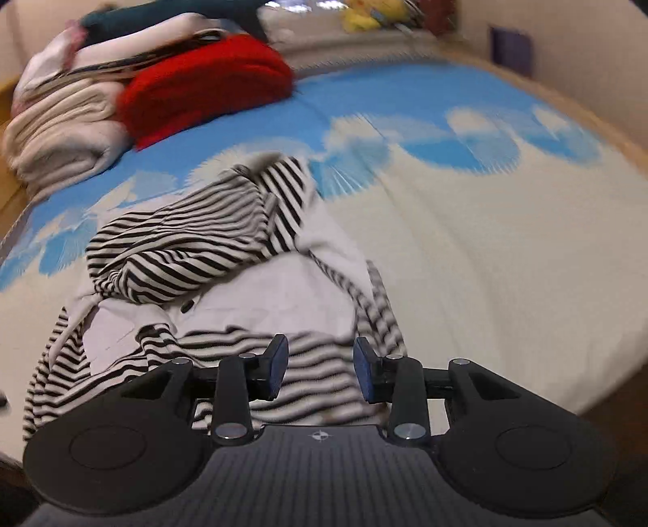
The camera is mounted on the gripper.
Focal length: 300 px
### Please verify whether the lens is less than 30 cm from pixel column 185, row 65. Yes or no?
No.

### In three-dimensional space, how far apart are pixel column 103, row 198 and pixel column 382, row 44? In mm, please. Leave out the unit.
1349

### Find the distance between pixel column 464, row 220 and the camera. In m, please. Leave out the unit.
0.376

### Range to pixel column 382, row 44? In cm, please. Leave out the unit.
114.3

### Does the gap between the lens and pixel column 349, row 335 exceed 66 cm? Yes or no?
No.

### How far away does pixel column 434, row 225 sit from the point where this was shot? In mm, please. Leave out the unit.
376

